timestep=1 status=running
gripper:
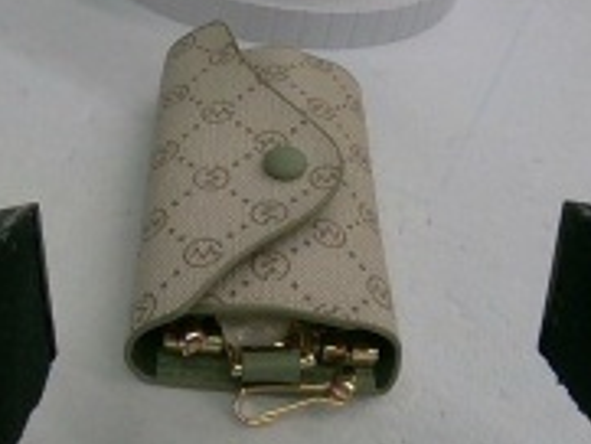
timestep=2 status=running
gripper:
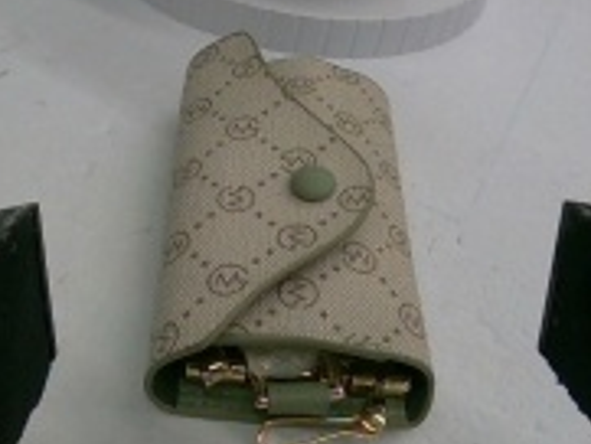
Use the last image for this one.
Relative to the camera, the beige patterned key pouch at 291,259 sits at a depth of 0.145 m.
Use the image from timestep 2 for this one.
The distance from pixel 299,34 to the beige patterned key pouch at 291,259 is 0.130 m.
